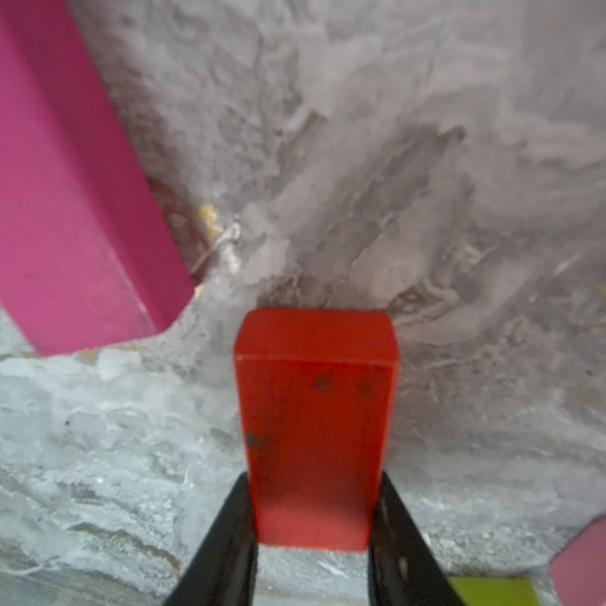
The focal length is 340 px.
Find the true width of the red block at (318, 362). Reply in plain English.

To fit around the red block at (318, 362), the fingers should spread 2.8 cm.

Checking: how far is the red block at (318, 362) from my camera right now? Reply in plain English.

The red block at (318, 362) lies at roughly 5.8 cm from the camera.

